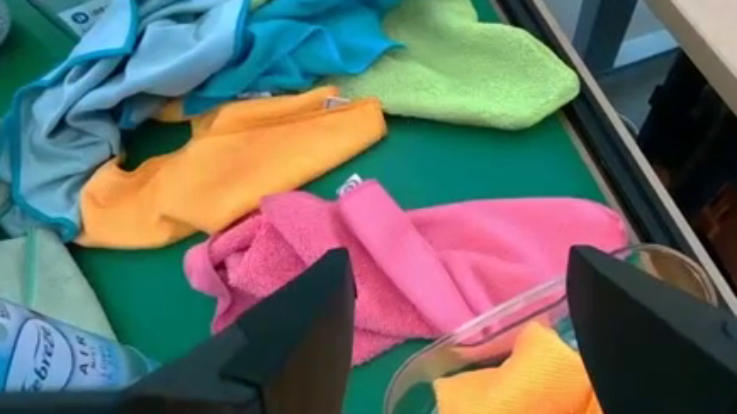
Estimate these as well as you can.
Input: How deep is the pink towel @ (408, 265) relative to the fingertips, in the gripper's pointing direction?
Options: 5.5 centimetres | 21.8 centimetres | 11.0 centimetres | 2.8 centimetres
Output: 21.8 centimetres
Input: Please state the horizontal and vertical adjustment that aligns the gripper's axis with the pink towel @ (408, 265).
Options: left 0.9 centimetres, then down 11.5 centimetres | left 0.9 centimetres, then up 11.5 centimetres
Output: left 0.9 centimetres, then down 11.5 centimetres
